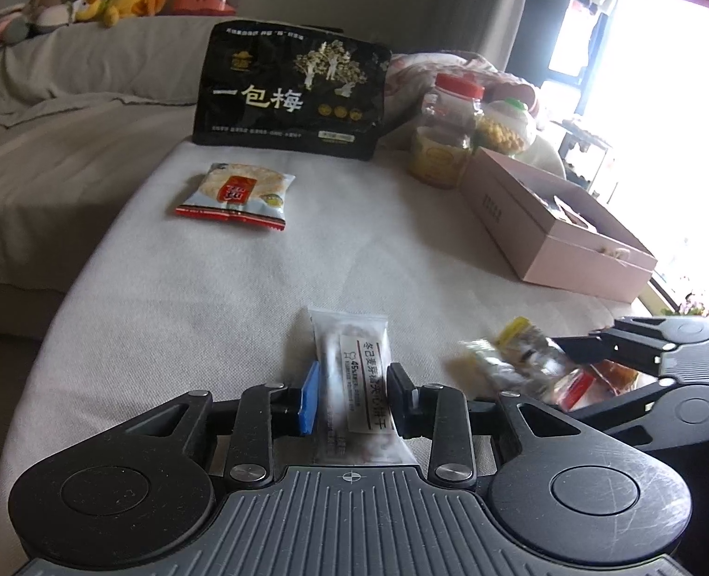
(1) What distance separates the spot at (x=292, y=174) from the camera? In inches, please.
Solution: Roughly 14.0 in from the viewpoint.
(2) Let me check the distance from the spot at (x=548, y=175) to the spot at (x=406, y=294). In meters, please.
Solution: Close to 0.348 m.
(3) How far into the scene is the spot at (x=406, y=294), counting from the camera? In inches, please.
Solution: It's about 9.5 in away.
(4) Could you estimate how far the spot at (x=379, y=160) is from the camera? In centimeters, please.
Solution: The spot at (x=379, y=160) sits about 45.8 cm away.
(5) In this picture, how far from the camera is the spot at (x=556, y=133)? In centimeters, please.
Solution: The camera is 225.9 cm from the spot at (x=556, y=133).
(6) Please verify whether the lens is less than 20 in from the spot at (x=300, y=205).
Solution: yes
